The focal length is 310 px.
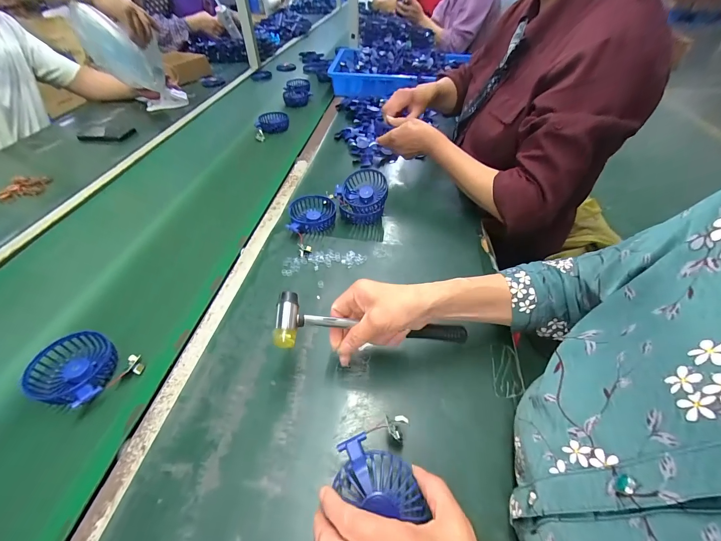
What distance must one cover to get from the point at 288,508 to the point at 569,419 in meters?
0.266

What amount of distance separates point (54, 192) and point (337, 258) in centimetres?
106.6

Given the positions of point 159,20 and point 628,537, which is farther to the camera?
point 159,20

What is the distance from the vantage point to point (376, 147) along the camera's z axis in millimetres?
781

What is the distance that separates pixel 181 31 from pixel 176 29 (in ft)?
0.063

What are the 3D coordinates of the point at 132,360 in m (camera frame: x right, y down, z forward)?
(-0.297, 0.117, 0.399)

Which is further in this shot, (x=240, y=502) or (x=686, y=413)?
(x=240, y=502)

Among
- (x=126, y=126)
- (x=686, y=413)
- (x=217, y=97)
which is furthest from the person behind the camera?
(x=217, y=97)

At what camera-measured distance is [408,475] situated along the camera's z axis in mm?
280

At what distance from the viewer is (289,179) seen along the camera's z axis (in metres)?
0.712

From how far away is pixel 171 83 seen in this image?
1.000 meters

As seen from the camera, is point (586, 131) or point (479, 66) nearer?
point (586, 131)

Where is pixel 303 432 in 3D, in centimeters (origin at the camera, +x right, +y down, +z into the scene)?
(-6.4, 18.2, 34.3)

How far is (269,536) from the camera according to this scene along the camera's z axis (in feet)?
0.929

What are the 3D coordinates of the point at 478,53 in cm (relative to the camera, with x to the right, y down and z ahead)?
(28.0, -51.4, 72.9)

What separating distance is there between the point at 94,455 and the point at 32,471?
0.050 m

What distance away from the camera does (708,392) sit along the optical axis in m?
0.170

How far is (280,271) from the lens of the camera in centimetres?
50.4

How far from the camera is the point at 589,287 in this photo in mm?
326

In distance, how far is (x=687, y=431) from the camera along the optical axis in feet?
0.559

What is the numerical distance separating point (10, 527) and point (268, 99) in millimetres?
1351

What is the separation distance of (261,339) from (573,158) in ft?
1.772

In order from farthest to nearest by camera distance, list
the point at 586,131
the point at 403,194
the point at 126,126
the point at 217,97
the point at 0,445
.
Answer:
the point at 217,97
the point at 126,126
the point at 403,194
the point at 586,131
the point at 0,445
